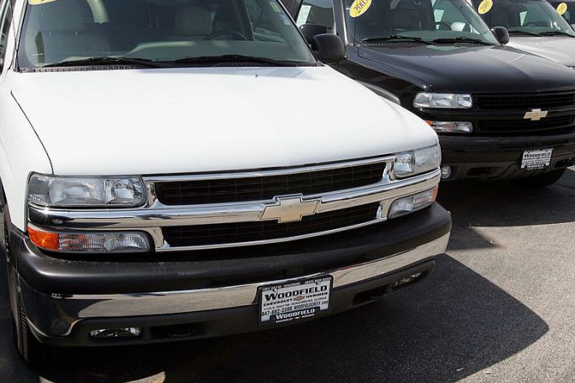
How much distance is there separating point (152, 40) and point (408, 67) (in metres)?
2.61

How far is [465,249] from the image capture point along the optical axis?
16.2 feet

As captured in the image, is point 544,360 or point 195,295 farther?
point 544,360

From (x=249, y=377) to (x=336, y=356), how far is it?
0.49m

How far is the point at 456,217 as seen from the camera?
5.69m

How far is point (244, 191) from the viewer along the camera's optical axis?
8.96ft

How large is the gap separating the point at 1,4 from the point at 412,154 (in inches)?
142

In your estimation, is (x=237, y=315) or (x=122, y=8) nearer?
(x=237, y=315)

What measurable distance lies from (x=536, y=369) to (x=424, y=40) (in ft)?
13.7

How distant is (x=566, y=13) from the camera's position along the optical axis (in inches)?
446

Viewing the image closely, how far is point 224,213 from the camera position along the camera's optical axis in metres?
2.69

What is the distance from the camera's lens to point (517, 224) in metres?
5.56

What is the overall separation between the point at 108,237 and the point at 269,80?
1425 millimetres

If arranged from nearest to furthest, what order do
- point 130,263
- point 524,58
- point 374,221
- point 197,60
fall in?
point 130,263 → point 374,221 → point 197,60 → point 524,58

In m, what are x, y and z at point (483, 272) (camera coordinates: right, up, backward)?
(1.37, -0.56, -4.50)

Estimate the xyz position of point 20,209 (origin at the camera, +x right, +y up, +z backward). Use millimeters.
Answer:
(-1111, -75, -2750)

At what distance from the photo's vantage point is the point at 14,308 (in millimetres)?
3187

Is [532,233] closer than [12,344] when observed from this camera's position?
No

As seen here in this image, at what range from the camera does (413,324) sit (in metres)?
3.76

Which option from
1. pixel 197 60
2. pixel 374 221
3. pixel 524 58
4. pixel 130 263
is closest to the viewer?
pixel 130 263

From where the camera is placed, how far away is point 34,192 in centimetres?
263

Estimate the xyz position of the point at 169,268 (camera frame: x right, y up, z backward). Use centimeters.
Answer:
(-47, -31, -263)

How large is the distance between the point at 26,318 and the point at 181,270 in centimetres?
85
